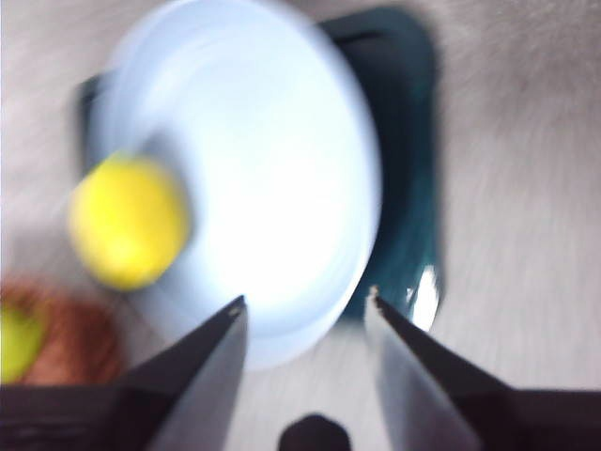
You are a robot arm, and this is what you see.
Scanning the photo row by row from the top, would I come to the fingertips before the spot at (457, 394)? Yes
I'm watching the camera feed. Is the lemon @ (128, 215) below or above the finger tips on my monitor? Above
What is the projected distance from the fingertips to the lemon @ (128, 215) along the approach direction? 12.0 cm
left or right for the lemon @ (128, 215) Left
